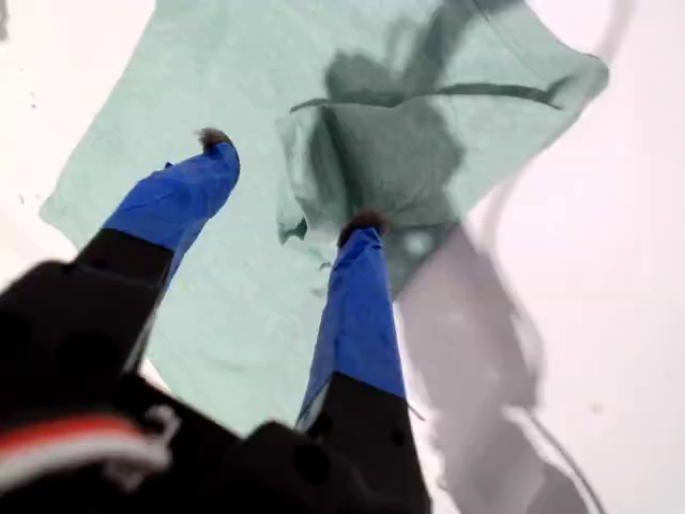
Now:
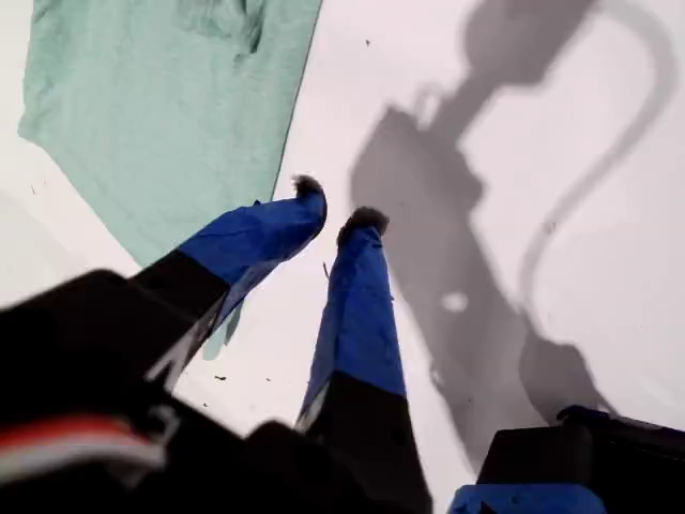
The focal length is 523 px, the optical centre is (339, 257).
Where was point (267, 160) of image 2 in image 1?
[314, 262]
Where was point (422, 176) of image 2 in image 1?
[479, 323]
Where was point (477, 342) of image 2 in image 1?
[504, 472]
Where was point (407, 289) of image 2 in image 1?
[443, 412]
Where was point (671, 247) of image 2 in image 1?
out of view
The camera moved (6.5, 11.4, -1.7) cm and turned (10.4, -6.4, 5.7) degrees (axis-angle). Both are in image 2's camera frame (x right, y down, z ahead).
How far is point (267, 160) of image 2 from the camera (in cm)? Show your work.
Match in image 1: (314, 262)
Lens distortion: small
With the camera's turn undone = (314, 262) rotated by (-10.4, 6.4, -5.7) degrees = (378, 358)
Shift in y = 358 - 160 = 198 px
Pixels from centre = 358 - 257 = 101 px
Depth = (focal length * move down - pixels from centre * move ahead) / shift = (523 * 11.4 - 101 * (-1.7)) / 198 = (5962.2 - (-171.7)) / 198 = 6133.9 / 198 = 31.0 cm
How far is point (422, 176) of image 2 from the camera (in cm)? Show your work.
Match in image 1: (479, 323)
Lens distortion: small
With the camera's turn undone = (479, 323) rotated by (-10.4, 6.4, -5.7) degrees = (562, 409)
Shift in y = 409 - 176 = 233 px
Pixels from centre = 409 - 257 = 152 px
Depth = (focal length * move down - pixels from centre * move ahead) / shift = (523 * 11.4 - 152 * (-1.7)) / 233 = (5962.2 - (-258.4)) / 233 = 6220.6 / 233 = 26.7 cm
